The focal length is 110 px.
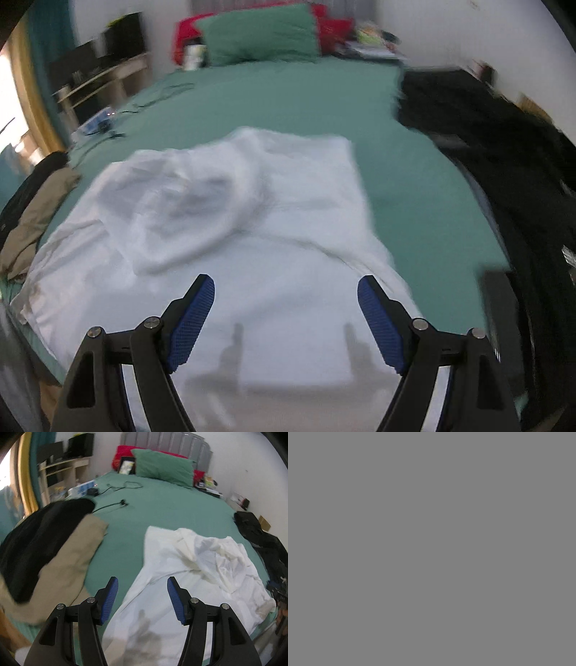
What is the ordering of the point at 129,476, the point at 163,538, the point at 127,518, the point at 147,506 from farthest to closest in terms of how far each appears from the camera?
the point at 129,476, the point at 147,506, the point at 127,518, the point at 163,538

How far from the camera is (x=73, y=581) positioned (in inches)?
6.55

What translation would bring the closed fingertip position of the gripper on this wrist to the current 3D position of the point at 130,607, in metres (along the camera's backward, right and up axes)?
(-0.050, -0.022, -0.069)

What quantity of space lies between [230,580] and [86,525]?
43.5 cm

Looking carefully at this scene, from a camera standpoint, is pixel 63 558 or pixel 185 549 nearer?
pixel 63 558

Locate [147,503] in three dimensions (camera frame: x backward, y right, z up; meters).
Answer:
(-0.500, 0.024, 0.217)

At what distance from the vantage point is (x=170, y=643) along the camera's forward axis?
129 millimetres

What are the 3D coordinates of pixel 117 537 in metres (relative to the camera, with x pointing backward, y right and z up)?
(-0.315, -0.072, 0.034)

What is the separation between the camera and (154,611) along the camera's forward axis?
18.0 cm

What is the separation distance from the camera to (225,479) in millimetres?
1325

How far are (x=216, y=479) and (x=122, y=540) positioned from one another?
2.183 m

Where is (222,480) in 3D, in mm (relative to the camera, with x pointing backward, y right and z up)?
(-1366, 1513, 1298)

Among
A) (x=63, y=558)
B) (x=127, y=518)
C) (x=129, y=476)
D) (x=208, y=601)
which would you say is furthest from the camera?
(x=129, y=476)

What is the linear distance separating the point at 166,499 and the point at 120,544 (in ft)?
1.453

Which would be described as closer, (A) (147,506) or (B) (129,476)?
(A) (147,506)

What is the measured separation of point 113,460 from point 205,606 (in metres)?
1.488

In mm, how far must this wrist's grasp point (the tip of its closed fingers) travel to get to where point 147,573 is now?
106

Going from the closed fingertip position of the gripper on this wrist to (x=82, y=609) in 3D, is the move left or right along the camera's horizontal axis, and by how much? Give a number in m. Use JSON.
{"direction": "left", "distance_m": 0.041}

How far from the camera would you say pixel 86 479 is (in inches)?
53.82

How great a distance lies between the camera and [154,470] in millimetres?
921

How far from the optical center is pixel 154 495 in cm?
59.2

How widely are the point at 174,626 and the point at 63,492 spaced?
5.310ft

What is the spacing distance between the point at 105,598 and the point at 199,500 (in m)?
0.912

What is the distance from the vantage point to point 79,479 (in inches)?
52.51

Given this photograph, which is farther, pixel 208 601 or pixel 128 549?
pixel 128 549

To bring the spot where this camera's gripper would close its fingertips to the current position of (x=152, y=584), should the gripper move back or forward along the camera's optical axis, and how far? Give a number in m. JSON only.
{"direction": "forward", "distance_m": 0.090}

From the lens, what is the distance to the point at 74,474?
3.469 ft
